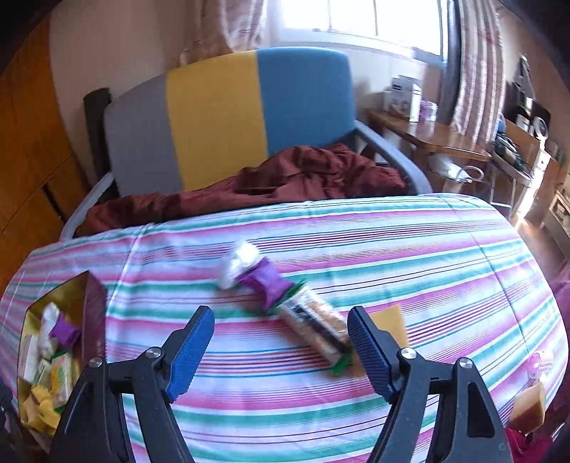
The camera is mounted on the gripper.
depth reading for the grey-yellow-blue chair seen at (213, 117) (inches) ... 27.8
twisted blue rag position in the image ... no twisted blue rag visible
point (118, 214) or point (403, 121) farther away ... point (403, 121)
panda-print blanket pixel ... not in this picture
